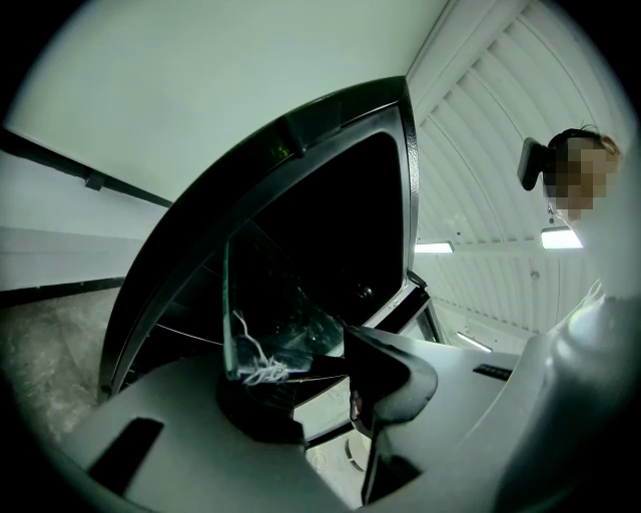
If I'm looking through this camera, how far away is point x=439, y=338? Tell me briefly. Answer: 0.331 metres from the camera.
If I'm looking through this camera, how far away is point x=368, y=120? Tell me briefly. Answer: 0.074 metres from the camera.
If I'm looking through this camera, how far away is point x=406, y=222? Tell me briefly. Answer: 0.164 metres from the camera.
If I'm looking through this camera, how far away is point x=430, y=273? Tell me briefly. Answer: 3.353 metres from the camera.
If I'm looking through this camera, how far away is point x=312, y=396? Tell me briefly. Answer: 0.247 metres from the camera.
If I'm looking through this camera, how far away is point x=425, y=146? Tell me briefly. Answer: 1.450 metres from the camera.
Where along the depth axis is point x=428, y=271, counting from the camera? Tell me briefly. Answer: It's about 3.383 metres away.
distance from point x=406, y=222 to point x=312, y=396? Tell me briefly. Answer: roughly 0.362 metres
